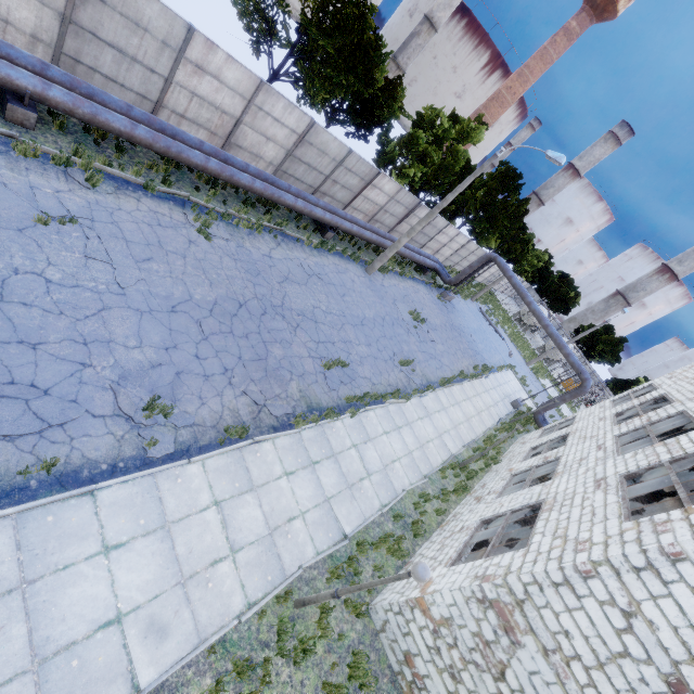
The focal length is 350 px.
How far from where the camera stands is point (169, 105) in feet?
42.2

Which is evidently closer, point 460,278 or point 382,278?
point 382,278

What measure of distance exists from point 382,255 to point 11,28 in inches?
615

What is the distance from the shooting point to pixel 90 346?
7254mm

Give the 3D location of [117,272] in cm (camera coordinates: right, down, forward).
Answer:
(-571, -185, 864)

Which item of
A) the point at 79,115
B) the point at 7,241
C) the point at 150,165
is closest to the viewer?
the point at 7,241

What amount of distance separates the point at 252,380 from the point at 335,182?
47.5 feet

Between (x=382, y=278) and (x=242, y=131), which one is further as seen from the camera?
(x=382, y=278)

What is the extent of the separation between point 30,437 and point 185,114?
1297 cm

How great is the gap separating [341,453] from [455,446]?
7.71m

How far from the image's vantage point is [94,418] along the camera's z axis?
21.6ft

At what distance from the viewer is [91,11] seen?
32.7 ft

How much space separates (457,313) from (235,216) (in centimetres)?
2141

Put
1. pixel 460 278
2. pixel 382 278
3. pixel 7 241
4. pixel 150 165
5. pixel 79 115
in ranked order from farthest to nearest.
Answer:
pixel 460 278 → pixel 382 278 → pixel 150 165 → pixel 79 115 → pixel 7 241

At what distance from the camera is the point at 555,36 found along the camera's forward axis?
200 ft

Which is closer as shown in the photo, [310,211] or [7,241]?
[7,241]

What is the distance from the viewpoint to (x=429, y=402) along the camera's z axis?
16.8 m

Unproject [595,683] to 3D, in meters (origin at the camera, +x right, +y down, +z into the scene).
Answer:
(4.11, 5.56, 5.73)

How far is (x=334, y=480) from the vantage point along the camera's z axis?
32.5 feet

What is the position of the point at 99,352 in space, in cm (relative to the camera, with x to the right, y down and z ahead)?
(-522, 13, 730)

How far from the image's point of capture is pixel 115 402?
22.9ft

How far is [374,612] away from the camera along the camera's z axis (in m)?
8.28

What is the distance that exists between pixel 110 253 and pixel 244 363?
14.3 ft
